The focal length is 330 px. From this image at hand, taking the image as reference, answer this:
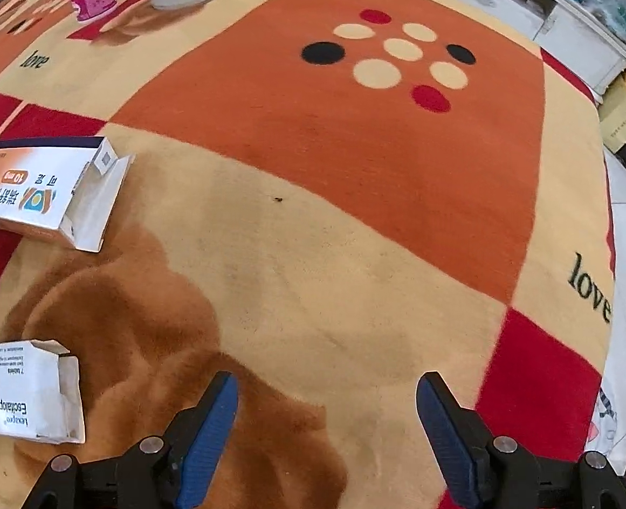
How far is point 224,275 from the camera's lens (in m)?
0.14

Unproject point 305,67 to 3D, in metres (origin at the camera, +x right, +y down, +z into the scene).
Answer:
(-0.006, -0.126, 0.197)

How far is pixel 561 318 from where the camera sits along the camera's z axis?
14.9 centimetres

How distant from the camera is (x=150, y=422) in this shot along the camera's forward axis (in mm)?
114

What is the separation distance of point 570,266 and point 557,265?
1.4 centimetres

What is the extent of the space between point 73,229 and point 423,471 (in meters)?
0.20

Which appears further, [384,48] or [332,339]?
[384,48]

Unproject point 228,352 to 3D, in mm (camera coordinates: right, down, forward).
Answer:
(-35, 39, 129)

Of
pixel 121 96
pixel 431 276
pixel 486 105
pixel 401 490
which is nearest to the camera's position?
pixel 401 490

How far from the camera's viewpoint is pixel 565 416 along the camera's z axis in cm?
12.9

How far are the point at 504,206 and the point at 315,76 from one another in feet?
0.46

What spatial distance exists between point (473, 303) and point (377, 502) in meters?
0.10

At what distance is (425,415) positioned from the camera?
0.10 m

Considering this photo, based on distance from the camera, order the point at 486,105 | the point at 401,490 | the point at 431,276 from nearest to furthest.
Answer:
the point at 401,490, the point at 431,276, the point at 486,105

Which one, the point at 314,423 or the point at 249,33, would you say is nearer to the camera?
the point at 314,423

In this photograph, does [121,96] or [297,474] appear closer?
[297,474]

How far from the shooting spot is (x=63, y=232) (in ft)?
0.41

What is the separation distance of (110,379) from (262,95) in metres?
0.17

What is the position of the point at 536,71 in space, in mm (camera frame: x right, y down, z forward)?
(232, -205, 256)

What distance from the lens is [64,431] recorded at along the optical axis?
3.61 inches

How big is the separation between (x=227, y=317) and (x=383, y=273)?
7.1 cm

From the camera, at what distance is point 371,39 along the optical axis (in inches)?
8.77

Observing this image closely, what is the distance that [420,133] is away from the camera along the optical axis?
0.601 ft
